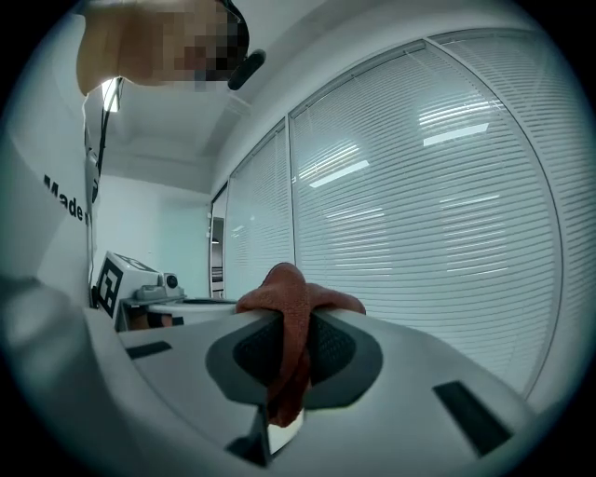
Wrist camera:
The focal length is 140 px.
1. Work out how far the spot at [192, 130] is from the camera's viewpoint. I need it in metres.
about 1.678 m
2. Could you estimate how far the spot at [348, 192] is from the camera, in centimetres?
about 57.6 cm
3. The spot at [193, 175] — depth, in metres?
about 2.001 m
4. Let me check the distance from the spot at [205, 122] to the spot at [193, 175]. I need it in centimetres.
about 91.0 cm
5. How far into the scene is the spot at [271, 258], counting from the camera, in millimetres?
about 891 mm
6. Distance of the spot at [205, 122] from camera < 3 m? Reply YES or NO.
YES
